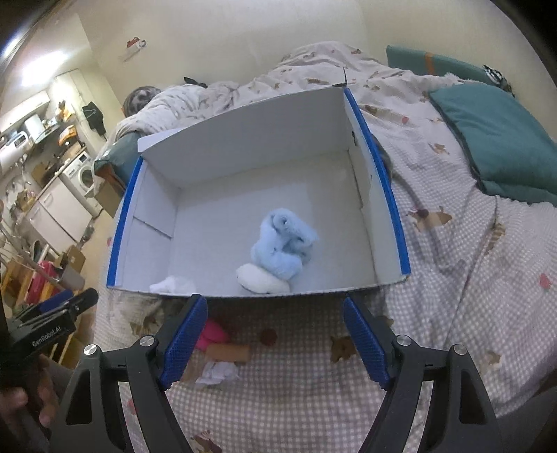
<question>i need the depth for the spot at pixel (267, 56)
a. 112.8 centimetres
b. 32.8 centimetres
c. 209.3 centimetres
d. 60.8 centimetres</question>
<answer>a</answer>
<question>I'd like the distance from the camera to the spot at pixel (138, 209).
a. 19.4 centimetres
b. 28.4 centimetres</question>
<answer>b</answer>
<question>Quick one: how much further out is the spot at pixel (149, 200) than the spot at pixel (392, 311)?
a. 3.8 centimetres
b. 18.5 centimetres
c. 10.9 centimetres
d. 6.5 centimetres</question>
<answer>c</answer>
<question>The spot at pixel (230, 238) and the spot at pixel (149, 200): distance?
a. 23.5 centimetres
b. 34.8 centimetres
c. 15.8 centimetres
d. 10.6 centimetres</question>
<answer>c</answer>
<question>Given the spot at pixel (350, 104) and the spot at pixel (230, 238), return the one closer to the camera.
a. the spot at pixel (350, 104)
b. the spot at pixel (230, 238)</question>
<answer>a</answer>
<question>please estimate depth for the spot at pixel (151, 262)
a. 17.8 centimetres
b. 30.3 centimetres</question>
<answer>b</answer>
